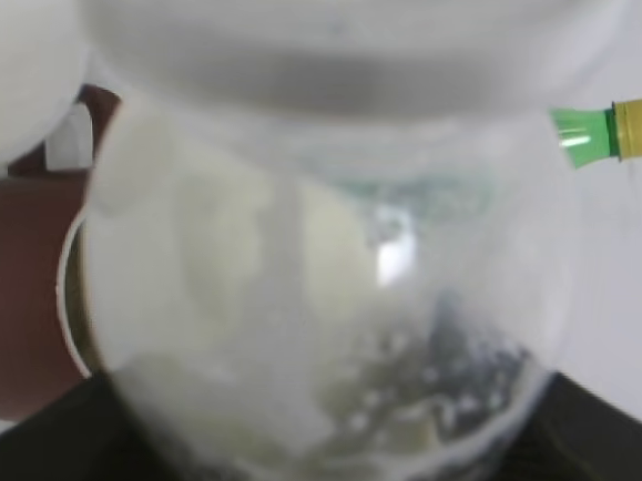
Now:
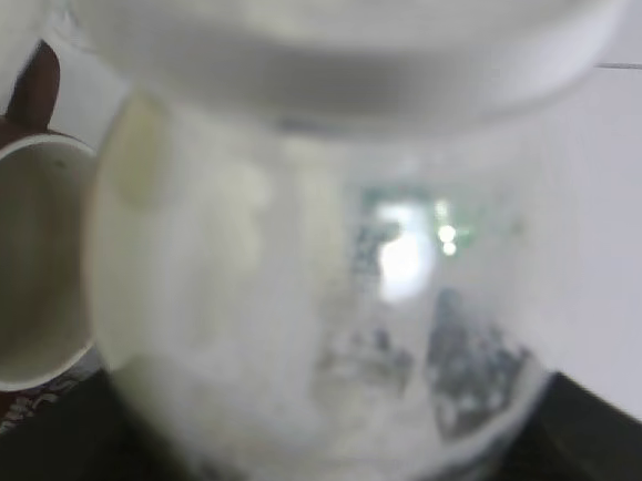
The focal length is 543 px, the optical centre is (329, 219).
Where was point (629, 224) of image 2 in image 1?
out of view
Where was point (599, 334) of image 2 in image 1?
out of view
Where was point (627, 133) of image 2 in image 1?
out of view
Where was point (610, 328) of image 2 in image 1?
out of view
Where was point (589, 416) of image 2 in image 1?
on the gripper
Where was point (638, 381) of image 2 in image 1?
out of view
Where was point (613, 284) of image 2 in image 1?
out of view
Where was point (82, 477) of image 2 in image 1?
on the gripper
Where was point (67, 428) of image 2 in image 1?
on the gripper
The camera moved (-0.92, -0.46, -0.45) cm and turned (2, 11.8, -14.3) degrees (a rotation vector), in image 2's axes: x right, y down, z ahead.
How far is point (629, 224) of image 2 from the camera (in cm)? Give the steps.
Same point in image 1: out of view, so can't triangulate
Estimated depth ≈ 32.8 cm
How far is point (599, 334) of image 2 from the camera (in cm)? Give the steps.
Same point in image 1: out of view, so can't triangulate
Estimated depth ≈ 33.3 cm
